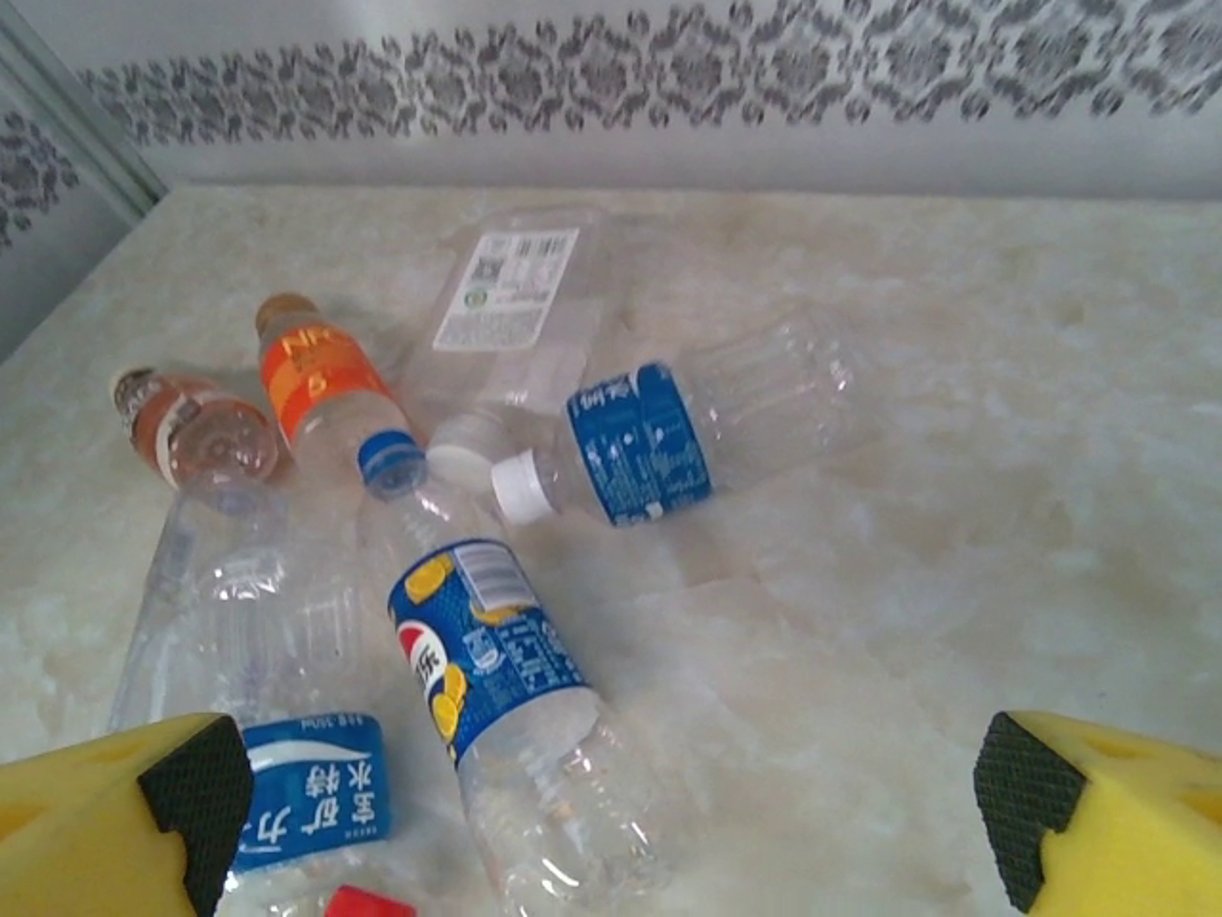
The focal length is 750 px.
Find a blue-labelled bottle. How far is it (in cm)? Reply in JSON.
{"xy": [655, 438], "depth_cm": 30.2}
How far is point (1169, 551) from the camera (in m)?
0.28
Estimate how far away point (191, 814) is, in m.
0.08
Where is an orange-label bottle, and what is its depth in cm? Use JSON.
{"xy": [316, 363], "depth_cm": 38.3}
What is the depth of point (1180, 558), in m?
0.28
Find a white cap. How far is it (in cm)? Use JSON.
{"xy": [524, 501], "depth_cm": 32.4}
